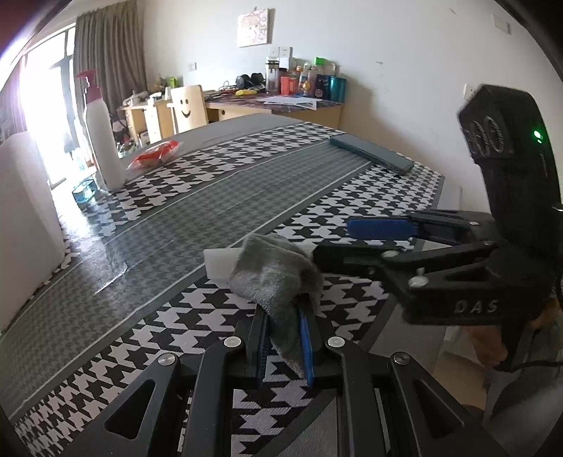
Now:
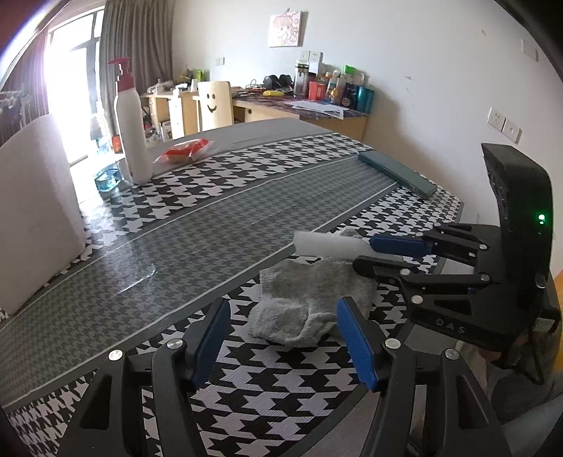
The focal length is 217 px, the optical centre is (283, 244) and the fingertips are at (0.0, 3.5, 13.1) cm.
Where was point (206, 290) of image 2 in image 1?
[173, 282]
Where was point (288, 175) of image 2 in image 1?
[257, 165]
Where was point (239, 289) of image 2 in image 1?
[205, 278]
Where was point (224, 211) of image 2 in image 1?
[192, 205]
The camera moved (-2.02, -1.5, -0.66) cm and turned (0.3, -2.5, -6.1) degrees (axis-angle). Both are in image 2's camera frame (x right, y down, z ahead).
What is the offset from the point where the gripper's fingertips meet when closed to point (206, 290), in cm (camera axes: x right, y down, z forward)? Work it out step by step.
Same point in image 1: (173, 282)
Lens distortion: too large to triangulate
Depth by eye ≈ 16.1 cm
Right of the camera ≈ -6.1 cm
Down from the camera ≈ 3.6 cm
Offset = (right, down, depth) - fingertips = (-6.1, 3.6, 16.1) - (0.0, 3.5, 13.1) = (-6.1, 0.1, 3.0) cm
Would closing now pinch that exact spot? no
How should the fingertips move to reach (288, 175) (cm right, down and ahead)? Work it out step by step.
Same point in image 1: (257, 165)
Lens distortion: too large to triangulate
Depth by eye ≈ 30.0 cm
Right of the camera ≈ 0.8 cm
Down from the camera ≈ -9.9 cm
Offset = (right, down, depth) - fingertips = (0.8, -9.9, 30.0) - (0.0, 3.5, 13.1) = (0.8, -13.4, 16.9) cm
Would closing now pinch that exact spot? no
